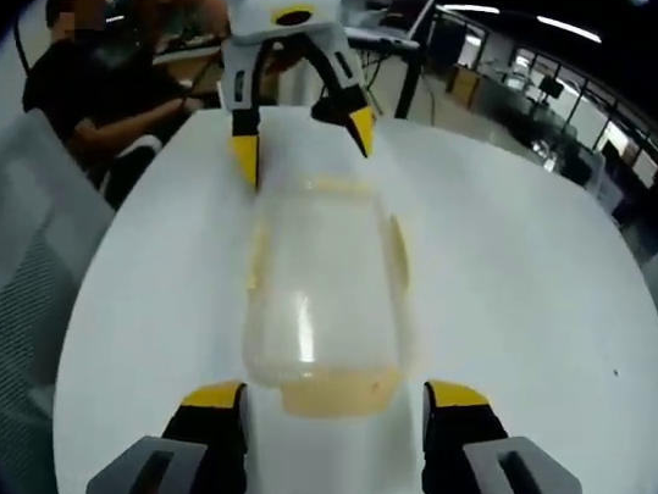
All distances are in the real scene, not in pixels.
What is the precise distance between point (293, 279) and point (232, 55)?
187mm

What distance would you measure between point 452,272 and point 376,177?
13.8cm

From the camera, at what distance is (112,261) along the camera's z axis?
169 mm

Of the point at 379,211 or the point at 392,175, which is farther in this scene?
the point at 392,175

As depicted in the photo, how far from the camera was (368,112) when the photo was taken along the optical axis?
0.197 metres

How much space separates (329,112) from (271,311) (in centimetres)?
31.7

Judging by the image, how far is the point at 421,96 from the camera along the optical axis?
3075 mm

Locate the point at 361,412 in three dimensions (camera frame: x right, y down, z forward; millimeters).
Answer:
(19, 98, 130)

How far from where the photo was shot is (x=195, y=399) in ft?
0.264

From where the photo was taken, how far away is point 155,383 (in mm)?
119

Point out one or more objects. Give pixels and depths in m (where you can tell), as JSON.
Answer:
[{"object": "chair", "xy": [11, 292]}, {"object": "container", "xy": [321, 292], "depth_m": 0.180}, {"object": "seated person", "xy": [109, 84]}]

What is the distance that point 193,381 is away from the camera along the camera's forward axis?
4.99 inches

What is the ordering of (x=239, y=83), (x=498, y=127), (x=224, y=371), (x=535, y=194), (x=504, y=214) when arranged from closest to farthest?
(x=224, y=371), (x=239, y=83), (x=504, y=214), (x=535, y=194), (x=498, y=127)

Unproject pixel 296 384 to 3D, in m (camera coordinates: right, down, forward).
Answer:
(-0.020, 0.081, 0.136)

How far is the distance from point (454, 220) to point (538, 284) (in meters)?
0.127

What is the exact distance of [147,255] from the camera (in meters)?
0.179

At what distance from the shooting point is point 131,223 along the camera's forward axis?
0.650 feet
